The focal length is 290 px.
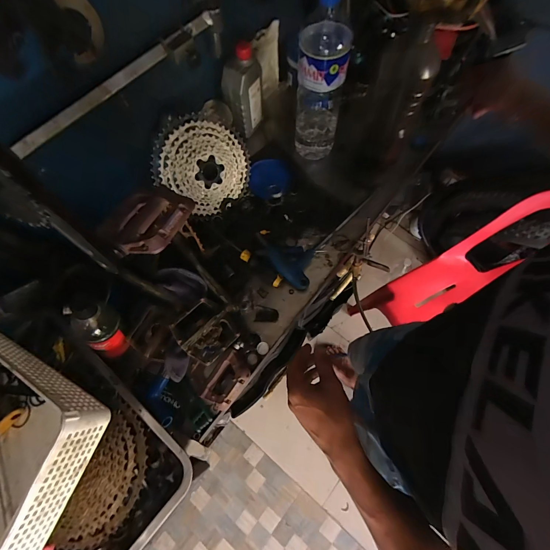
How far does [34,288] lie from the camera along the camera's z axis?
0.512 m

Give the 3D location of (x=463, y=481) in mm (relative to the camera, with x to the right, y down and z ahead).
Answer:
(142, 155, 221)

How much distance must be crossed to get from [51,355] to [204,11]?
0.628 metres

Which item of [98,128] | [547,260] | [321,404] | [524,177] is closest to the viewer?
[547,260]

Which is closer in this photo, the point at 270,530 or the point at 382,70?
the point at 382,70

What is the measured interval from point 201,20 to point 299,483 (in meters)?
1.486

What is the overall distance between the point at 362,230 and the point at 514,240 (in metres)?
0.733

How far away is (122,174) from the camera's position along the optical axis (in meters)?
0.524

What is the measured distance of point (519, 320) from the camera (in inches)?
9.32

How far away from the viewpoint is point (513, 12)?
72.0 centimetres

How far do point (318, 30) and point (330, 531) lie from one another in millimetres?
1546

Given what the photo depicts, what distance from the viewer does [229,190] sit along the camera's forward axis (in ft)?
2.034

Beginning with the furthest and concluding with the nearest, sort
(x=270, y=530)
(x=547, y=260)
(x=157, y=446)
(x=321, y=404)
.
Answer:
(x=270, y=530), (x=157, y=446), (x=321, y=404), (x=547, y=260)

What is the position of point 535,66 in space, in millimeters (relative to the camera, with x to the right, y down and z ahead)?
(706, -566, 798)

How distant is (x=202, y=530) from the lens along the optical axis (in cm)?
115.7

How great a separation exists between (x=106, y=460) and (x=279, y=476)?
1017 mm

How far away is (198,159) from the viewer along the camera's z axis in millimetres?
552

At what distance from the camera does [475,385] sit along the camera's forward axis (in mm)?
253

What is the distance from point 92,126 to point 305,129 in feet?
1.401

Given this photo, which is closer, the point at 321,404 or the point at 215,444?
the point at 321,404

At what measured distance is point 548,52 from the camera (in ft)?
2.563

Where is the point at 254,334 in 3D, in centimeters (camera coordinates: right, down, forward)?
(-3.8, 11.2, 55.8)

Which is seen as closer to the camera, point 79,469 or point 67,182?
point 79,469
